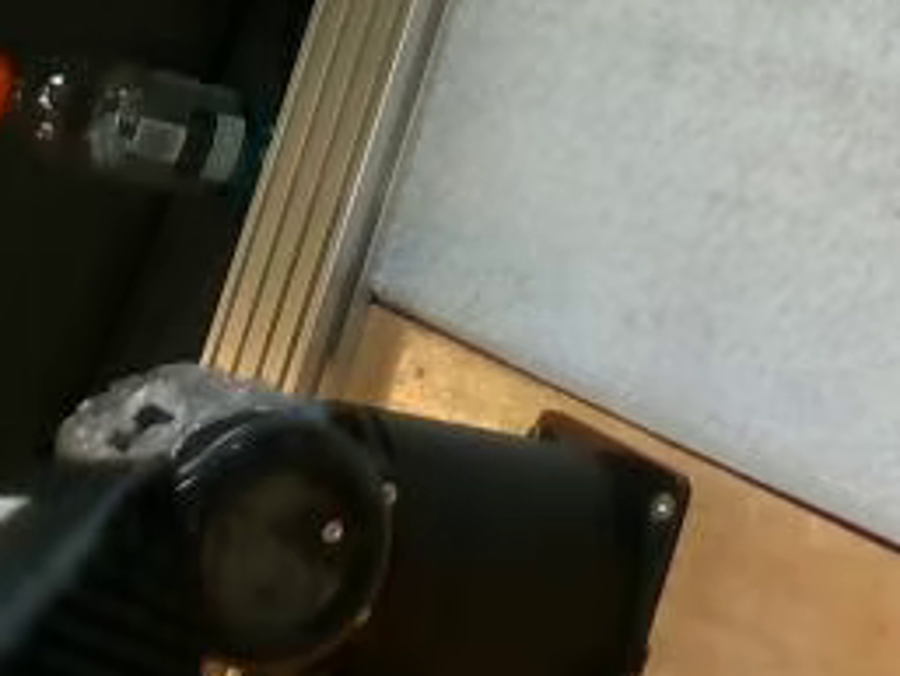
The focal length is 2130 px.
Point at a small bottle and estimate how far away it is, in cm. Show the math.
Position in the image: (124, 120)
Edges: (98, 172), (119, 65)
Apparent span = √((119 − 98)² + (172 − 65)²) = 109 px
Actual span ≈ 6.8 cm
Depth = focal length × actual span / apparent span = 2130 × 6.8 / 109 = 132.9 cm
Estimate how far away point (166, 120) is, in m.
1.31
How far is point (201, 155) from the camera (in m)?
1.31
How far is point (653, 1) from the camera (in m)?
0.67
